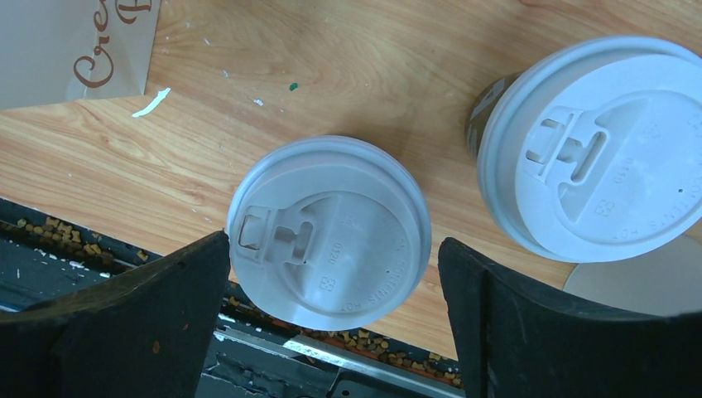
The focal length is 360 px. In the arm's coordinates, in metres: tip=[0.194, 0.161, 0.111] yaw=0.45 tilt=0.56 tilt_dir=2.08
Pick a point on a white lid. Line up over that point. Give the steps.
White lid: at (329, 225)
Going straight down, the gripper lands at: (333, 239)
Error right in the image ≈ -0.001 m
Error up in the image ≈ 0.008 m
Image right, in the arm's axes = (cos(yaw), sin(yaw)) = (cos(0.45), sin(0.45)) = (0.900, 0.435)
Image up, in the arm's axes = (-sin(yaw), cos(yaw)) = (-0.435, 0.900)
Move = error right * image right + error up * image up = -0.001 * (0.900, 0.435) + 0.008 * (-0.435, 0.900) = (-0.004, 0.007) m
Target = tip + move = (0.194, 0.161) + (-0.004, 0.007) = (0.190, 0.168) m
Distance to move = sqrt((-0.004)^2 + 0.007^2) = 0.008 m
Lined up before moving (within 0.02 m)? 0.008 < 0.02, so yes
